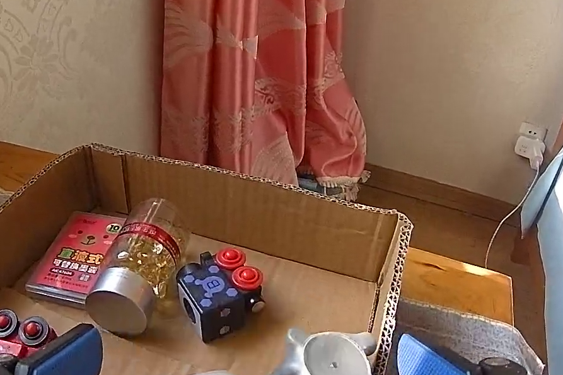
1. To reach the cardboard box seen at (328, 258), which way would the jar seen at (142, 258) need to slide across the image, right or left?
right
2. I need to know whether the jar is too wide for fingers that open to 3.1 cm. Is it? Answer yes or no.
yes
